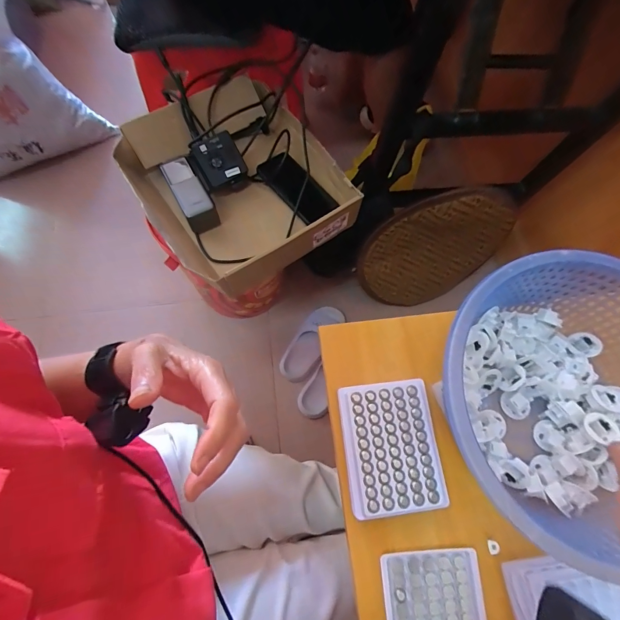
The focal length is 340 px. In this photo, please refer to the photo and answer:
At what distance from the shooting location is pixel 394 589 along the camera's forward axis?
1.086 feet

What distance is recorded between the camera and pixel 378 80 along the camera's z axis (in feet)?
3.20

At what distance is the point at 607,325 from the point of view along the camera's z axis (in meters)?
0.39

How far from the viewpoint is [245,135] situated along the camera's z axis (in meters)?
0.66

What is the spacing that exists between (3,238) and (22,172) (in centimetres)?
19.4

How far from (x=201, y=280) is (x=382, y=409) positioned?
0.49m

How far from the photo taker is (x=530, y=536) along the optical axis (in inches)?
10.39

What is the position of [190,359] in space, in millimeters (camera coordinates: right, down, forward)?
(-86, 36, 245)

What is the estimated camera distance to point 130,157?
1.947ft

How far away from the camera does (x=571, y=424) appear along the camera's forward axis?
0.38 metres

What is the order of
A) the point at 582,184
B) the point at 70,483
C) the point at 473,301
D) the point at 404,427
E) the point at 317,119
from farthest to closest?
the point at 317,119, the point at 582,184, the point at 404,427, the point at 473,301, the point at 70,483

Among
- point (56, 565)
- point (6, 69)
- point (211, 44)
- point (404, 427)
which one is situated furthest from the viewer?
point (6, 69)

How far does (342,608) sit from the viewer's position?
467 millimetres

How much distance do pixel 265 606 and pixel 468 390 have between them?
381mm

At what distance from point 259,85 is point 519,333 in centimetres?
59.9

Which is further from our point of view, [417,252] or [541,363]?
[417,252]

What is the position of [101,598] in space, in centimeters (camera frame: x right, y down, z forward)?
(-15.5, 21.4, 25.4)

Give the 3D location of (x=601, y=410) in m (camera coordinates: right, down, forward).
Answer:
(0.312, 0.108, 0.366)

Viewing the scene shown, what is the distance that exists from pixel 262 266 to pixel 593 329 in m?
0.44

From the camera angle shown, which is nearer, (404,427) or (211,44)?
(404,427)

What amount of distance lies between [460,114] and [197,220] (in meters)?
0.45

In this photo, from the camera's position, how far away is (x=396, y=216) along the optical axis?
69.7cm

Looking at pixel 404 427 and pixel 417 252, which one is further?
pixel 417 252
